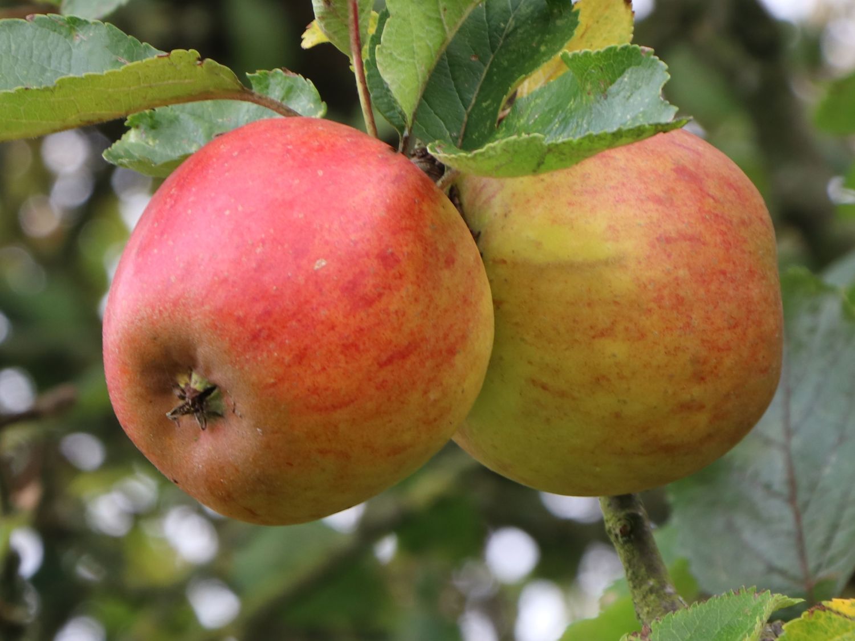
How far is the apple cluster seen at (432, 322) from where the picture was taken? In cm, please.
26.3 cm

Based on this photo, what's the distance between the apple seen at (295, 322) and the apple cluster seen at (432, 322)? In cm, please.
2.6 cm

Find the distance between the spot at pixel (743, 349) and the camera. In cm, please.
29.0 cm

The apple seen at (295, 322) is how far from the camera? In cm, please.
25.2 cm

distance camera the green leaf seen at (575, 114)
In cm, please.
26.6 cm

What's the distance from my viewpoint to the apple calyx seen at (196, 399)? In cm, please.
26.5 cm

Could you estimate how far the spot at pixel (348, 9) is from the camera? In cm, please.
27.9 cm

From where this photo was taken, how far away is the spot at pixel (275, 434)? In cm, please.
25.7 cm

